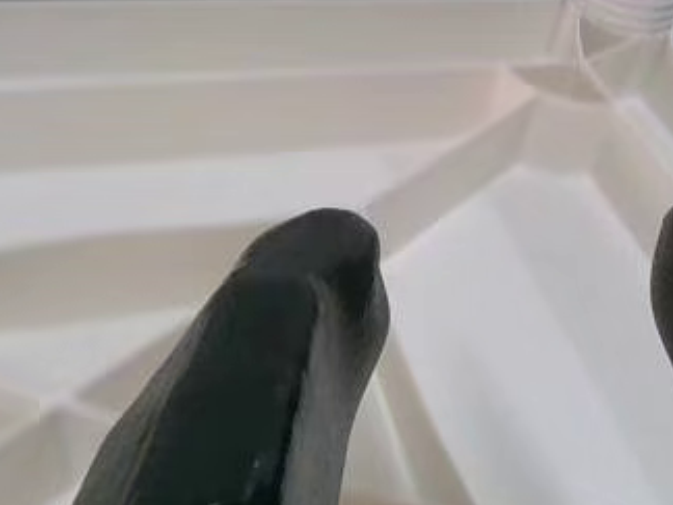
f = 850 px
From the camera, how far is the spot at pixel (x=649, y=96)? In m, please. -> 0.324 metres.
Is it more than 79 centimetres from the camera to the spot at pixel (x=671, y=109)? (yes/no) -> No.
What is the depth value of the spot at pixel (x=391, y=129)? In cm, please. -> 29.7 centimetres.
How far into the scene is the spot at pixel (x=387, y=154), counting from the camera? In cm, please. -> 29.7 centimetres.
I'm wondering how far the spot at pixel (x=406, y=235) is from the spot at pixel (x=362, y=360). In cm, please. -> 18.2 centimetres.
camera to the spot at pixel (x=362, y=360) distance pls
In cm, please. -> 9.4 centimetres.
